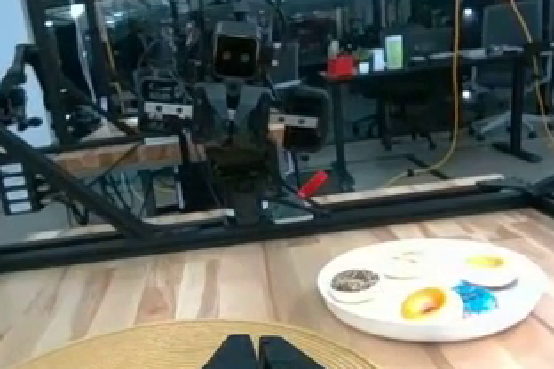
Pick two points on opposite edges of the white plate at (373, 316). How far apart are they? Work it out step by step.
Real size ≈ 19.1 cm
Opposite edges: (318, 290), (544, 290)
Apparent size = 544 - 318 = 226 px
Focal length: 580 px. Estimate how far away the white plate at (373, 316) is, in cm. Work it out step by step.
Depth = focal length · real size / apparent size = 580 · 19.1 / 226 = 49.0 cm
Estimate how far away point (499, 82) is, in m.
4.947
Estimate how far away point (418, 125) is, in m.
4.954
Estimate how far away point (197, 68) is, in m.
0.621
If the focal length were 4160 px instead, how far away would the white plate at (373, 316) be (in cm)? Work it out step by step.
Depth = focal length · real size / apparent size = 4160 · 19.1 / 226 = 351.6 cm
